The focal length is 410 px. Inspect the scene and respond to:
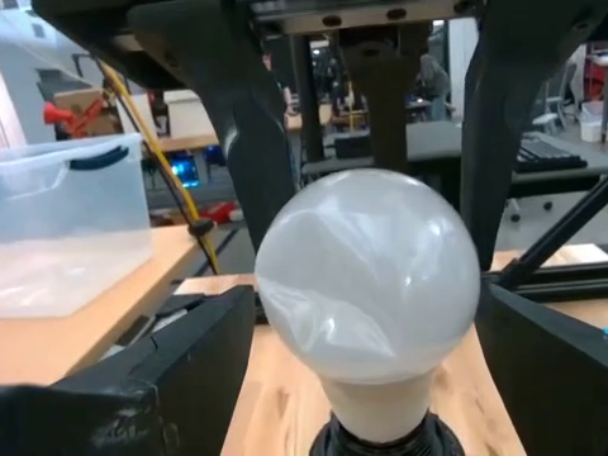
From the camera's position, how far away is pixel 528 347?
7.9 centimetres

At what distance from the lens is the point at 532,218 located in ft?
8.548

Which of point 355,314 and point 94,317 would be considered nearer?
point 355,314

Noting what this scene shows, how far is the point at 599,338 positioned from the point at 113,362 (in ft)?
0.271

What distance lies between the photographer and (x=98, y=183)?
0.686 m

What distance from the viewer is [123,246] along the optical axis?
0.770m

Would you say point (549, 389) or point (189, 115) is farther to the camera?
point (189, 115)

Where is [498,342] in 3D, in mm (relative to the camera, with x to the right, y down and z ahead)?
(45, 26, 91)

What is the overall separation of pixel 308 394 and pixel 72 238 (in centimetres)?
45.8

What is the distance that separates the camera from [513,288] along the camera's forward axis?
528 mm

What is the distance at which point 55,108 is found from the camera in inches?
85.73

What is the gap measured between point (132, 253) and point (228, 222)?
159.3cm

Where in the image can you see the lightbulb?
(366, 285)

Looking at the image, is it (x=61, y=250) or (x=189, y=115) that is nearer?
(x=61, y=250)

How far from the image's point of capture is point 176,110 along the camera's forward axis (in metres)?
2.101

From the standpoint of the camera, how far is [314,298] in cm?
8.5

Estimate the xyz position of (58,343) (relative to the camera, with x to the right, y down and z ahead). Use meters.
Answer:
(-0.333, 0.158, 0.577)

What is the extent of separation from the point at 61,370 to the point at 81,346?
0.166 feet
